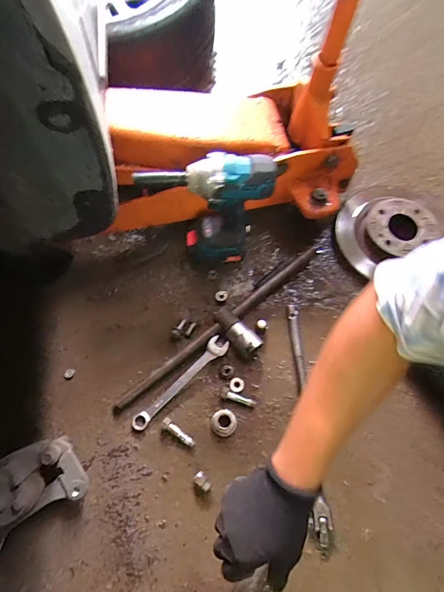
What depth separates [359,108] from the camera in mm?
900

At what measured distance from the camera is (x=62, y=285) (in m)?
0.671

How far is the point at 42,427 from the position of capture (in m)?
0.591

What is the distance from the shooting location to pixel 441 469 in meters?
0.576

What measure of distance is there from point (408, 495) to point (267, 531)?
0.317 meters

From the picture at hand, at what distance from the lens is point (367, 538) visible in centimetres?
52.6

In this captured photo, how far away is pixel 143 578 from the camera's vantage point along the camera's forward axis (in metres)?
0.511

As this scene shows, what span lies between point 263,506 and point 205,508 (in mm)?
212

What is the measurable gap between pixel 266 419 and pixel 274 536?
0.233m

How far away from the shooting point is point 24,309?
63.8 centimetres

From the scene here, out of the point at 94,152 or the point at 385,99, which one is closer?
the point at 94,152

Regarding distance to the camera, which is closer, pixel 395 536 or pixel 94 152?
pixel 94 152

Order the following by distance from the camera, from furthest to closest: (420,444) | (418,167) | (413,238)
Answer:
(418,167) → (413,238) → (420,444)

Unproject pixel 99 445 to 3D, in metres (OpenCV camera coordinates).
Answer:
(-0.200, 0.242, 0.583)

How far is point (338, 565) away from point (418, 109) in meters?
0.976

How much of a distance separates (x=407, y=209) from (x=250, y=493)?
2.008 ft

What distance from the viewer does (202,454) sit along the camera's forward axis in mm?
575

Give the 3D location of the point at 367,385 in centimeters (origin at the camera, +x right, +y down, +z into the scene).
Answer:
(14.6, 9.0, 35.9)

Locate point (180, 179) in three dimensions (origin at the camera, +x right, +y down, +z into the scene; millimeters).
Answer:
(-61, -171, 527)

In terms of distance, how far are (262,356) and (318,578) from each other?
0.329 m

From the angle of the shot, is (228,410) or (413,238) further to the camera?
(413,238)

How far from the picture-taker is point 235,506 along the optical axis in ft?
1.287

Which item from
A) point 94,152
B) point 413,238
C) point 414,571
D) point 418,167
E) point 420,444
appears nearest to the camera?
point 94,152
